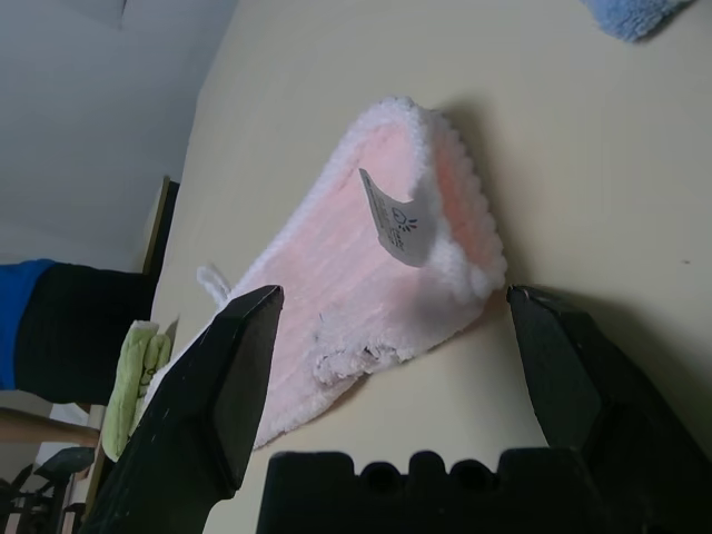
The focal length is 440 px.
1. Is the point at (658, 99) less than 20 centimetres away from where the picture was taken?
Yes.
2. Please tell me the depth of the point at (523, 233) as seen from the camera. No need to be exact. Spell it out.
Thirteen centimetres.
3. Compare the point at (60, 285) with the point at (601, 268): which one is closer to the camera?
The point at (601, 268).
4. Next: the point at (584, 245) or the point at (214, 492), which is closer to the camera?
The point at (214, 492).
